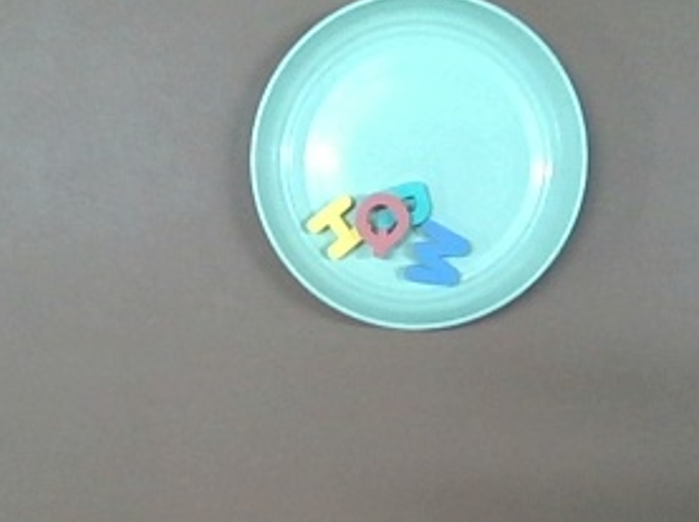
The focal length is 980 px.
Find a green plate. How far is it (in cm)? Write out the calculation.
Pixel: (435, 84)
Opposite edges: (251, 160), (589, 160)
Size in pixels = 589 - 251 = 338 px
True size ~ 20.0 cm
Depth = focal length * true size / size in pixels = 980 * 20.0 / 338 = 58.0 cm
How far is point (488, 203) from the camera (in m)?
0.601
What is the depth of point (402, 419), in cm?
62.5
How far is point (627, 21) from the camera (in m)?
0.590
